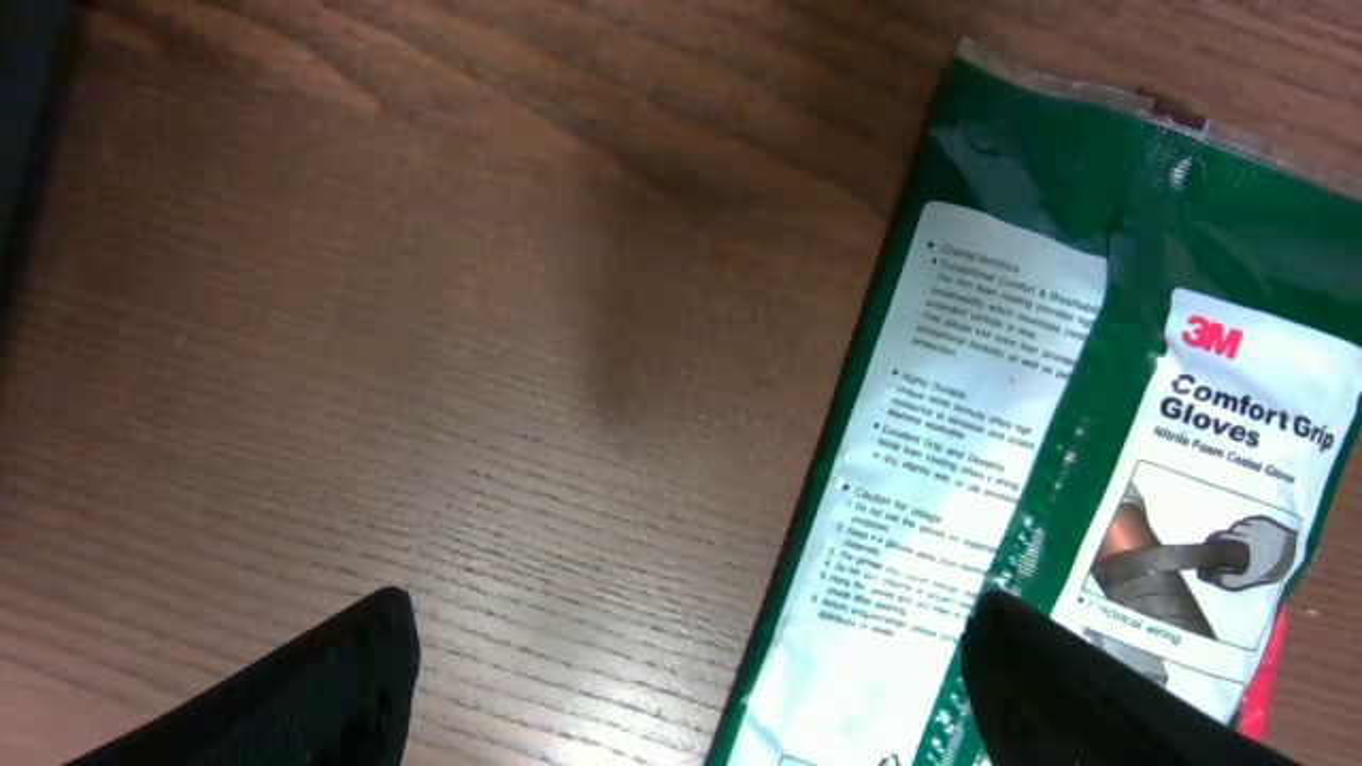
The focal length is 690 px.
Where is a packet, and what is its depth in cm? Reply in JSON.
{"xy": [1109, 311], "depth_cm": 17.7}
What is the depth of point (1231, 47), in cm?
19.1
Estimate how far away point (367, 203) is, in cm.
18.9
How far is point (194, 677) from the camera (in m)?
0.197
